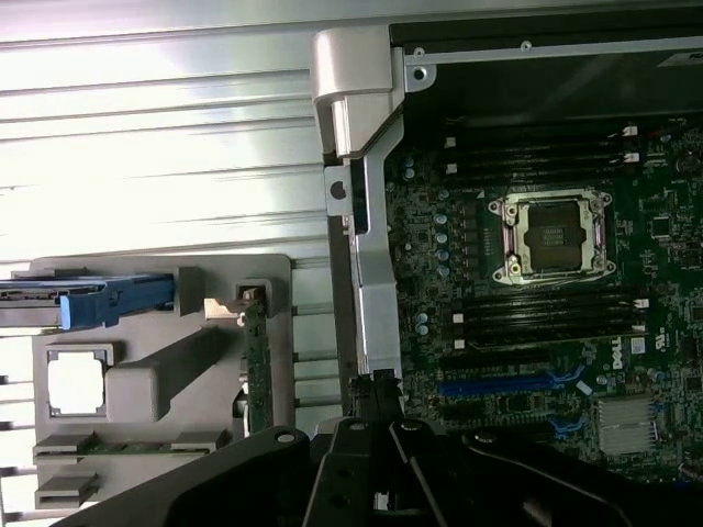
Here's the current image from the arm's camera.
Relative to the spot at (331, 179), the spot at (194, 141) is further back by 6.0in.
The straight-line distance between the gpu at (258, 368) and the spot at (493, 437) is 9.0in.
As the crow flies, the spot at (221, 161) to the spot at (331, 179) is 7.4in.
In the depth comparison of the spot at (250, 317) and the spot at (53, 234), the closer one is the spot at (250, 317).
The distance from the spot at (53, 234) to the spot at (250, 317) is 8.3in.
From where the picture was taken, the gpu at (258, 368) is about 12.1in away.
